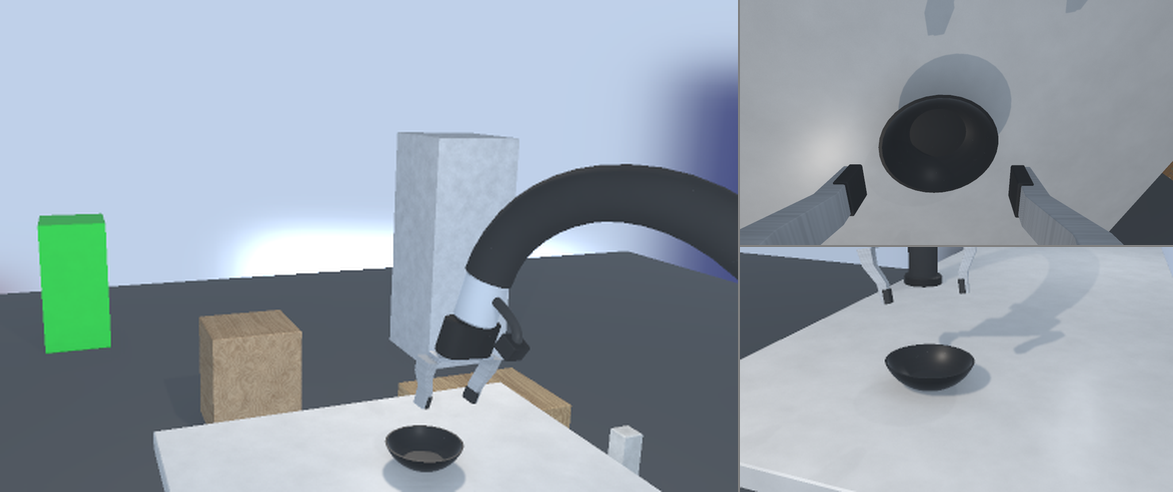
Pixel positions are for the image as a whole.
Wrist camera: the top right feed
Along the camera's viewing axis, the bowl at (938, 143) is 242mm out.
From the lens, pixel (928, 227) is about 316mm away.
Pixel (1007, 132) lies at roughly 255mm from the camera.
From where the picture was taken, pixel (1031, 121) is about 252mm away.
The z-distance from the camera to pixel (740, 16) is 163mm.
